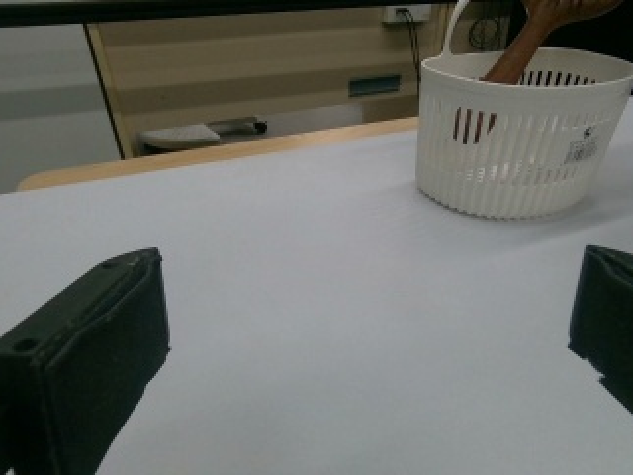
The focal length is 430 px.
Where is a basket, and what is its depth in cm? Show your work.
Position in the image: (513, 139)
Endpoints: (422, 90), (600, 158)
Size in pixels = sqrt((600 - 422)**2 + (158 - 90)**2) = 191 px
Real size ~ 13.9 cm
Depth = focal length * real size / size in pixels = 430 * 13.9 / 191 = 31.3 cm
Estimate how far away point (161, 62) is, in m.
1.277
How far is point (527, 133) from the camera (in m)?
0.284
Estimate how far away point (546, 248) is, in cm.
29.6
